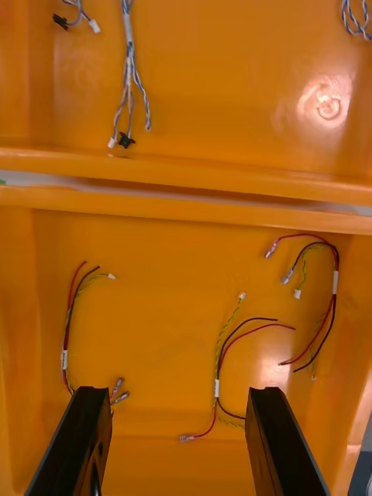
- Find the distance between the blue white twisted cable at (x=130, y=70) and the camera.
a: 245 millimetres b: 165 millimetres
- a
